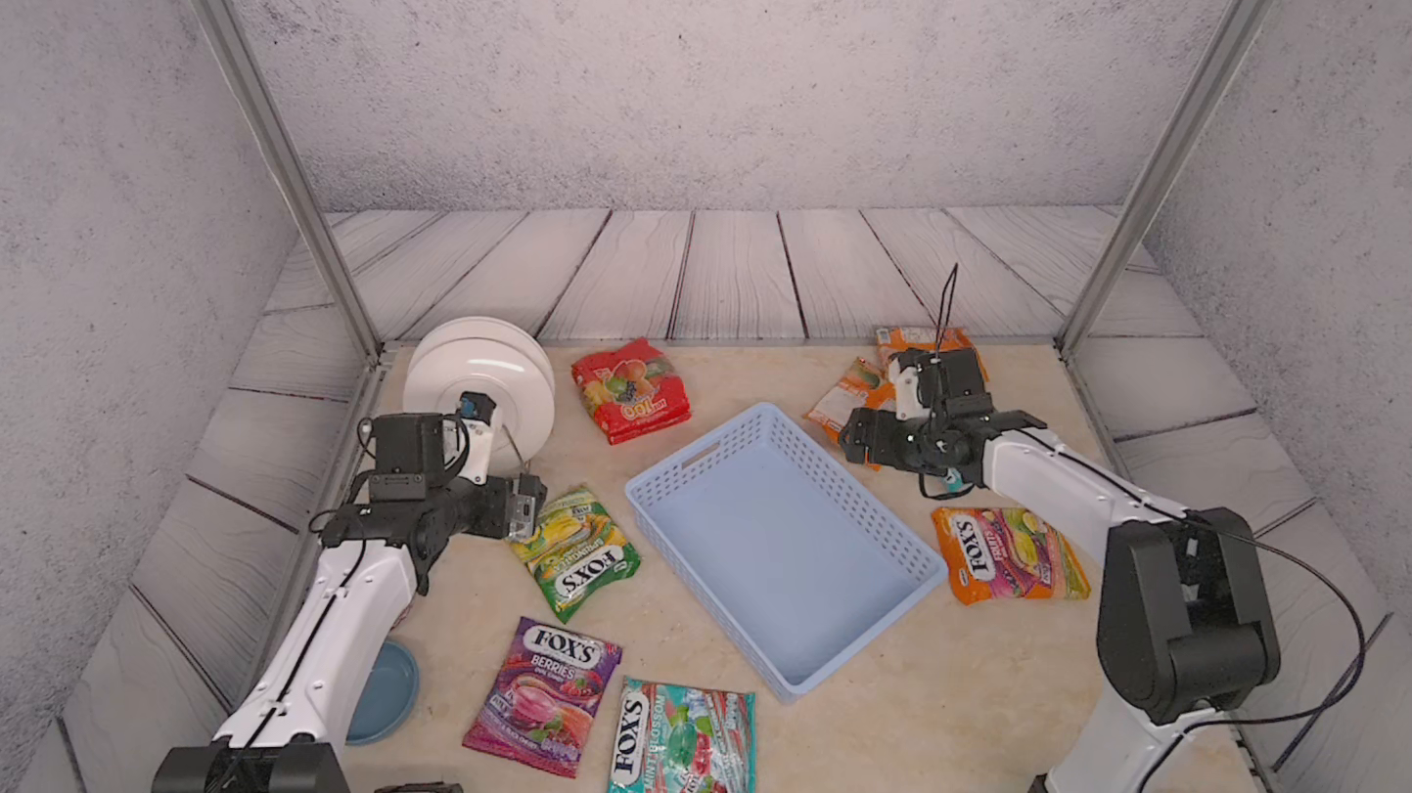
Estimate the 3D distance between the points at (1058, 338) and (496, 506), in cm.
99.2
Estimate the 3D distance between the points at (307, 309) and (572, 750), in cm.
73.1
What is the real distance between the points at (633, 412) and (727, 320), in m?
0.26
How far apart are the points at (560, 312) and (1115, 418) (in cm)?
91.2
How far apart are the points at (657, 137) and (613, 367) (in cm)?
34.3
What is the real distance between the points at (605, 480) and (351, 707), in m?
0.60
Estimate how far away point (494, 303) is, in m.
1.21
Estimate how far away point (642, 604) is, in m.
0.94
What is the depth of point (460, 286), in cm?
117.9
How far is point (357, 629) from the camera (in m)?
0.50
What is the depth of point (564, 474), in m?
1.08
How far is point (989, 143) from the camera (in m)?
1.00
